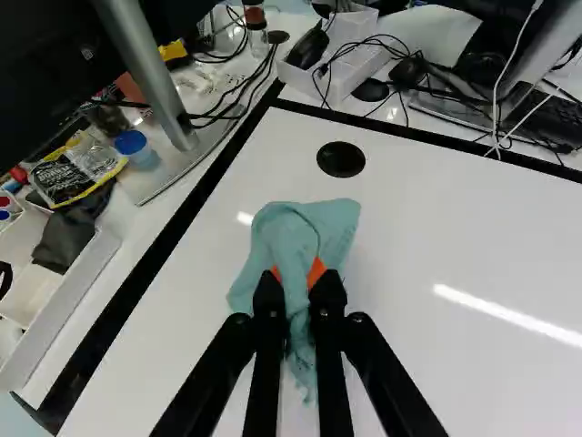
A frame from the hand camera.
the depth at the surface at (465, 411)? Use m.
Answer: 0.226 m
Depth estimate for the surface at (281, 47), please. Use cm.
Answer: 63.3 cm
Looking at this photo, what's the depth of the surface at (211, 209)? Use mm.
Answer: 349 mm
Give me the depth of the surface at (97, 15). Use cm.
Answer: 25.4 cm
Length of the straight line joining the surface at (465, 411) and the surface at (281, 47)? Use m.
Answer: 0.863 m
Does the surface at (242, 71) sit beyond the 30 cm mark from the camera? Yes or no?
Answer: yes
